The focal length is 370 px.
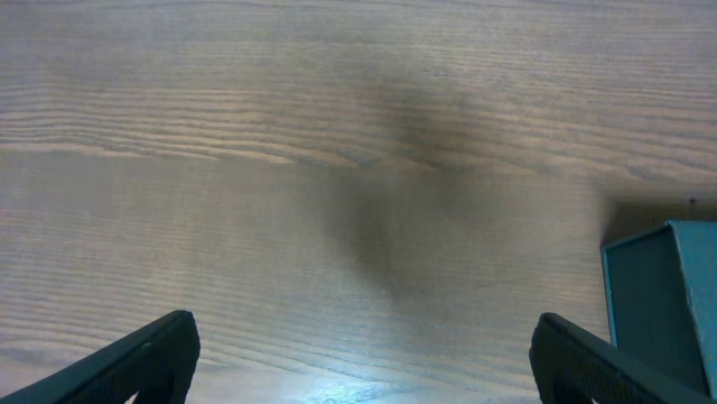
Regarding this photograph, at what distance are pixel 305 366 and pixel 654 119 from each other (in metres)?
0.379

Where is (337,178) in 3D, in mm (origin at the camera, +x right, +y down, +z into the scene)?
(-22, -22, 338)

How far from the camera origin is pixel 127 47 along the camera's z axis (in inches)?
16.19

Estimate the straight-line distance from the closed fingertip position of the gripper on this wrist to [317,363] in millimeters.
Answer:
219

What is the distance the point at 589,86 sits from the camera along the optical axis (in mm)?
347

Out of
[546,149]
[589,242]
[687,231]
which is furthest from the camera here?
[546,149]

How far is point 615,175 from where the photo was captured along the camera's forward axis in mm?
318

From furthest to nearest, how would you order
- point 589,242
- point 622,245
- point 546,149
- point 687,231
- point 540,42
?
point 540,42, point 546,149, point 589,242, point 622,245, point 687,231

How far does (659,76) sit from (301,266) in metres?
0.380

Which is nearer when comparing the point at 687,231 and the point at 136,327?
the point at 687,231

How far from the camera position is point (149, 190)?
0.350 m

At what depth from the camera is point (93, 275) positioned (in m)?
0.328

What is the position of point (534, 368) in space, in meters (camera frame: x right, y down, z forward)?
(0.045, 0.043, 0.094)

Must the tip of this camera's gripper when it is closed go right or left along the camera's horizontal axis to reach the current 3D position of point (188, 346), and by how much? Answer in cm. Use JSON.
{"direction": "left", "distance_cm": 4.3}

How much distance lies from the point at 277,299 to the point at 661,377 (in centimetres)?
27.9

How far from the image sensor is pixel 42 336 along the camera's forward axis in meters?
0.314

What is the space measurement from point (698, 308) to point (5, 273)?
53.6cm

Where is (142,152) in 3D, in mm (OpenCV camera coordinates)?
(-221, -51, 365)

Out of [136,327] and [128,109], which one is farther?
[128,109]

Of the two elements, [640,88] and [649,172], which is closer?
[649,172]

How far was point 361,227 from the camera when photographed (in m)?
0.322

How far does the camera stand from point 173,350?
8.4 centimetres

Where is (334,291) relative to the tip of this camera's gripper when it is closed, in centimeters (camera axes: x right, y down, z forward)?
(-2.2, 4.1, 21.1)

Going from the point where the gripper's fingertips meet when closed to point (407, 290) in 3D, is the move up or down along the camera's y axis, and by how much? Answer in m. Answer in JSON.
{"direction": "down", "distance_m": 0.038}

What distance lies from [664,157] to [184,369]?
15.62 inches

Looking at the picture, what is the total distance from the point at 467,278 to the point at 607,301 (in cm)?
10.9

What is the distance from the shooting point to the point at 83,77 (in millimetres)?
403
